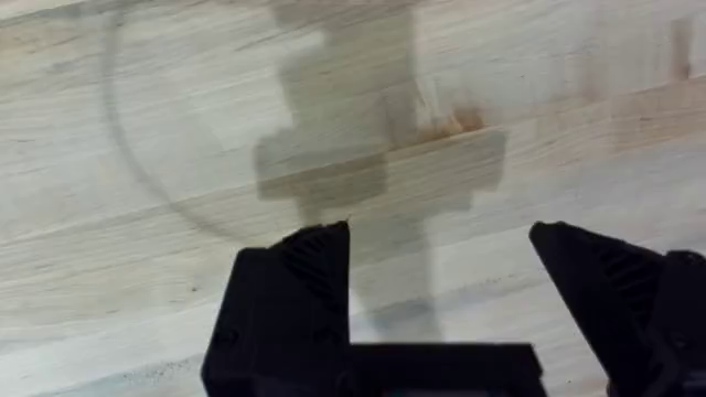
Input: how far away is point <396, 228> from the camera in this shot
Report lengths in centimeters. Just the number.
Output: 32.7
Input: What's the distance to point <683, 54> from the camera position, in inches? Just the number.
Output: 11.9
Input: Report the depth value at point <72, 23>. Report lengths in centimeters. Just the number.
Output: 24.9
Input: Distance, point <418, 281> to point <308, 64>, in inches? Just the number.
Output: 7.9
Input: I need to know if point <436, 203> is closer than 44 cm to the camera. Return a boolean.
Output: true
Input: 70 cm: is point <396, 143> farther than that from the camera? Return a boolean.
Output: false
